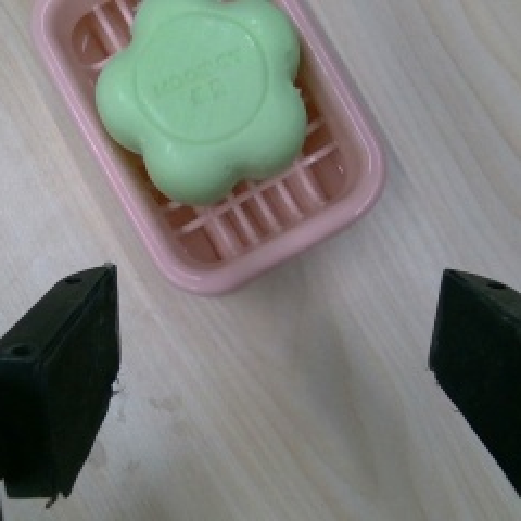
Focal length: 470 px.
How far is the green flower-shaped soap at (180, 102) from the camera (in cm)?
14.3
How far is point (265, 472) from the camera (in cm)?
18.3
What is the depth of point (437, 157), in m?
0.182
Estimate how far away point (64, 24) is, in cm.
15.9
